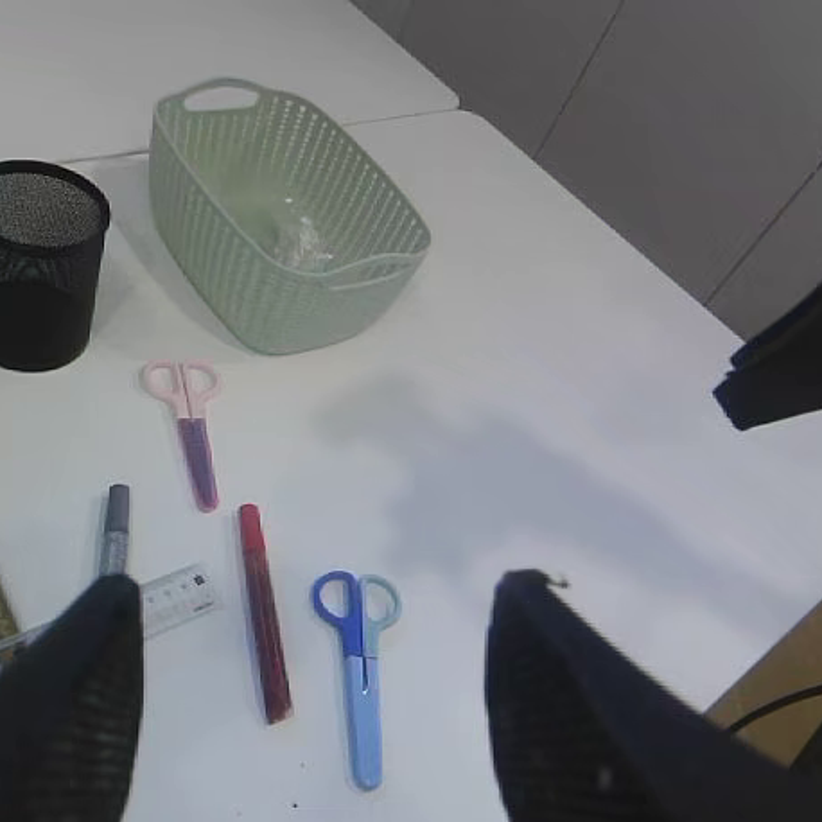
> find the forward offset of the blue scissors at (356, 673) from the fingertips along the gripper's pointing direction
That'd be 0.293 meters.
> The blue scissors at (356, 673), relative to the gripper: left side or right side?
Looks like right.
